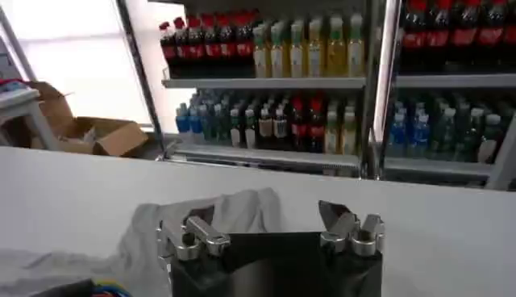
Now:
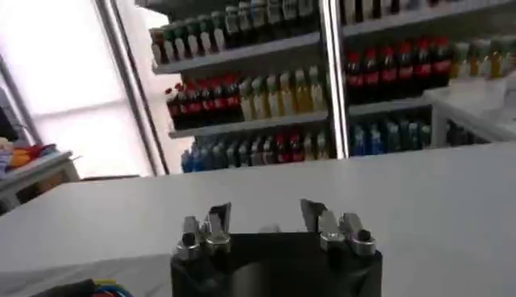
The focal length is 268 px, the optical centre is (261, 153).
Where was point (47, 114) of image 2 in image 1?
[34, 40]
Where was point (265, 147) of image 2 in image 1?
[278, 113]
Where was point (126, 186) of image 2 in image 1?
[58, 170]
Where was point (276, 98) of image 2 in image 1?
[300, 51]
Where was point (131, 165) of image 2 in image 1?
[127, 109]
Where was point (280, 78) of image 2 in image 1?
[309, 25]
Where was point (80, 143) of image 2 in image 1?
[72, 77]
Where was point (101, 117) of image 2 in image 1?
[95, 50]
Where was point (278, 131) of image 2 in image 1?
[297, 94]
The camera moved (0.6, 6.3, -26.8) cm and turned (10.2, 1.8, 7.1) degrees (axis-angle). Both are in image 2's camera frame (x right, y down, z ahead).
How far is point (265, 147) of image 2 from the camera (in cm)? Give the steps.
Match in image 1: (278, 113)
Lens distortion: small
Corrected for the turn = (278, 113) rotated by (-10.2, -1.8, -7.1) degrees = (267, 160)
Disparity in y = 160 - 147 = 13 px
Pixels from centre = 160 - 153 = 7 px
Depth = (focal length * move down - pixels from centre * move ahead) / disparity = (268 * 6.3 - 7 * (-26.8)) / 13 = (1688.4 - (-187.6)) / 13 = 1876 / 13 = 144.3 cm
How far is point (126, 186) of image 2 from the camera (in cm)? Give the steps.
Match in image 1: (58, 170)
Lens distortion: small
Corrected for the turn = (58, 170) rotated by (-10.2, -1.8, -7.1) degrees = (43, 247)
Disparity in x = 43 - 126 = -83 px
Pixels from centre = 43 - 261 = -218 px
Depth = (focal length * move right - pixels from centre * move ahead) / disparity = (268 * 0.6 - (-218) * (-26.8)) / (-83) = (160.8 - 5842.4) / (-83) = -5681.6 / (-83) = 68.5 cm
